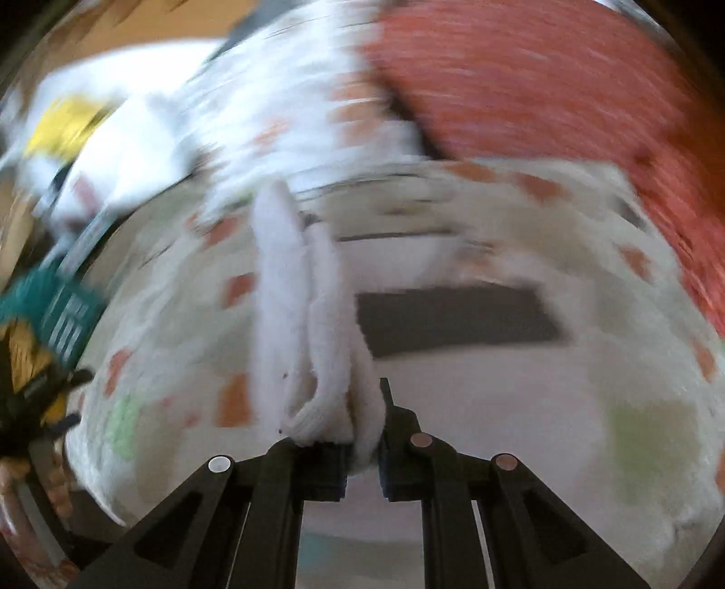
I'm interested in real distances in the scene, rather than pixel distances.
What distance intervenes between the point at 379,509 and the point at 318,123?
497 mm

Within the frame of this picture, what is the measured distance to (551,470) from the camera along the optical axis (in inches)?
5.43

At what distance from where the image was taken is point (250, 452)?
0.682 ft

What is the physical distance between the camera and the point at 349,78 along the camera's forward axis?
32.8 centimetres

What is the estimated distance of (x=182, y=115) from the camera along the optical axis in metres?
0.54

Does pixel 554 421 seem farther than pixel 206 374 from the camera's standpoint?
No

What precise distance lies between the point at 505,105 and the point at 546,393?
1.574 ft

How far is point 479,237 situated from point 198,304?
1.268 ft

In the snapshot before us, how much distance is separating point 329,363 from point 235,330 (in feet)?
0.89

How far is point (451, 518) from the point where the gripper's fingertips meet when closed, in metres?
0.09

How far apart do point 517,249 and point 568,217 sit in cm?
11.9

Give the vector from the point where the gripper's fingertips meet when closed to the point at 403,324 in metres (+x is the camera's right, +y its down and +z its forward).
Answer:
(0.039, -0.026, 0.115)

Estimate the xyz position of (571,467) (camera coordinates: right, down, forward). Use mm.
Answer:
(154, 112, 133)

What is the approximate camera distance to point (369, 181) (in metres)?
0.42

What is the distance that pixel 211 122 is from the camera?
0.42 m

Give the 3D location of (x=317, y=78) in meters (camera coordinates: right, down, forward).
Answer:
(-0.066, -0.376, 0.328)

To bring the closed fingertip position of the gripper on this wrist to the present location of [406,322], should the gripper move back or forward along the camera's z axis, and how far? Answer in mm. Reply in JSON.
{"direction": "forward", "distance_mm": 115}

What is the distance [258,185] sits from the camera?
1.485 feet

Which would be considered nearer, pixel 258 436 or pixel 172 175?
pixel 258 436

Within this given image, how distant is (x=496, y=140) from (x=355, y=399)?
0.55 m

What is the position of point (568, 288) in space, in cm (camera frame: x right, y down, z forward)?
(21.9, -2.4, 22.8)

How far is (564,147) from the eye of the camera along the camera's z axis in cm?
35.9

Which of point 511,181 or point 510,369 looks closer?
point 510,369

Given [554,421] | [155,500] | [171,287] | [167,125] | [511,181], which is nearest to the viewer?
[554,421]

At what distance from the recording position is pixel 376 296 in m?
0.27

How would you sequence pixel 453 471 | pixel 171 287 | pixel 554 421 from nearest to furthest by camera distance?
pixel 453 471 → pixel 554 421 → pixel 171 287

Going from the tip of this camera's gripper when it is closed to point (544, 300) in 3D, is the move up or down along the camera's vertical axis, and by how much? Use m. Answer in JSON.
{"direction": "up", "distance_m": 0.048}
